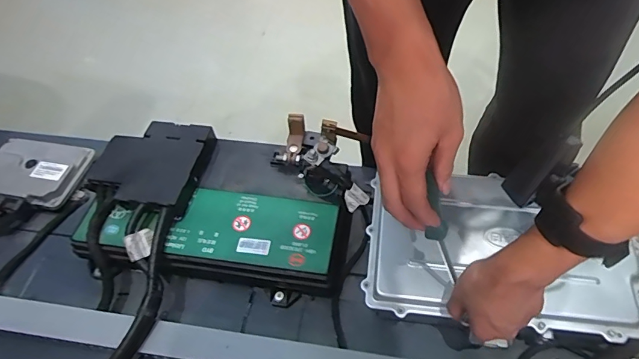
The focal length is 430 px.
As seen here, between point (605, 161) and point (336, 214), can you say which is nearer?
point (605, 161)

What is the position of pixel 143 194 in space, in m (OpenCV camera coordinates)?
(-0.233, 0.020, 0.578)

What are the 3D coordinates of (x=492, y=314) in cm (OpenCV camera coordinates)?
(16.6, 12.8, 40.0)

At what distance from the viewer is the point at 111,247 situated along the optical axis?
57.6cm

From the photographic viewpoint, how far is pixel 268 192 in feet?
2.019

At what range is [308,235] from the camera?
0.564m

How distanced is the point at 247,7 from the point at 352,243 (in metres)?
1.625

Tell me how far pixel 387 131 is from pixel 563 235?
15.7 cm

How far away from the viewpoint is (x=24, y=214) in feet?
2.185

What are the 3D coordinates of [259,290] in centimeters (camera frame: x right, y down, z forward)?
(-8.2, 15.3, 59.5)

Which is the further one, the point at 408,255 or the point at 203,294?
the point at 203,294

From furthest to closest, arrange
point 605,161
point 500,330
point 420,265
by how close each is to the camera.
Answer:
point 420,265, point 500,330, point 605,161

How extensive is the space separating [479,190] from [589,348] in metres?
0.232

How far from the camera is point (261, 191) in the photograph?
61.7cm

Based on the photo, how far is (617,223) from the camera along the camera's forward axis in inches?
11.28

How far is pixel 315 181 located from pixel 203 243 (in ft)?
0.565

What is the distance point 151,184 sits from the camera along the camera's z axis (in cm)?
58.9

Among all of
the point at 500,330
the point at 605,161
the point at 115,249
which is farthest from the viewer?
the point at 115,249

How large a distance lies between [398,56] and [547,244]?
19.0 centimetres

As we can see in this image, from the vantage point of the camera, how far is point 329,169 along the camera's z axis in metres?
0.578

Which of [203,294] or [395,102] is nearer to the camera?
[395,102]

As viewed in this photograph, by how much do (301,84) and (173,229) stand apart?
2.547ft

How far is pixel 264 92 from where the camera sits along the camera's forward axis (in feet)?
4.072
